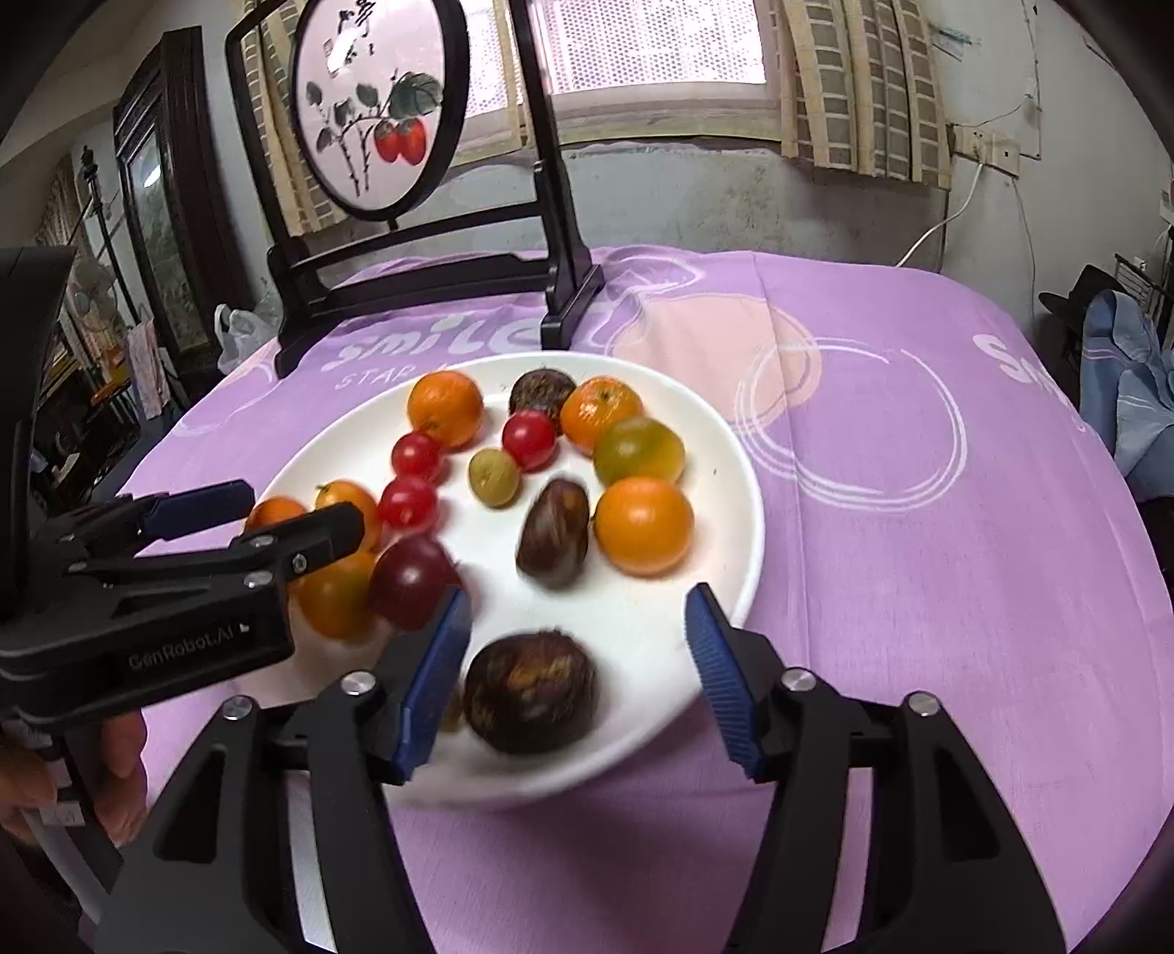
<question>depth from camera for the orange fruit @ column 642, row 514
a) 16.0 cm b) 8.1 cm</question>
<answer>a)</answer>
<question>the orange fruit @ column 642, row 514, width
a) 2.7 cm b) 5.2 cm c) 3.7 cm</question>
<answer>c)</answer>
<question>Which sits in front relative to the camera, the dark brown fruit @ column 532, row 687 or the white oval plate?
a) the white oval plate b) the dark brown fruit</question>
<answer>b)</answer>
